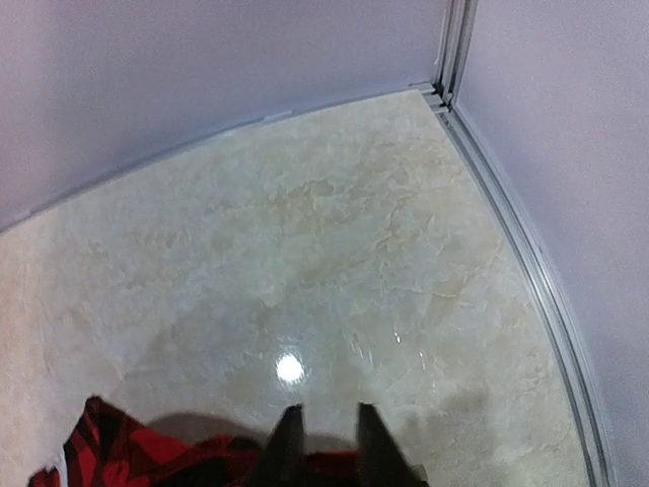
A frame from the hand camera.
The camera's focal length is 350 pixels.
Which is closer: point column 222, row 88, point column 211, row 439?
point column 211, row 439
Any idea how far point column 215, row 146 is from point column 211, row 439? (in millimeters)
375
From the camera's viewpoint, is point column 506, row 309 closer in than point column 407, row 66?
Yes.
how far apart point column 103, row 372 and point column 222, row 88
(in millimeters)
396
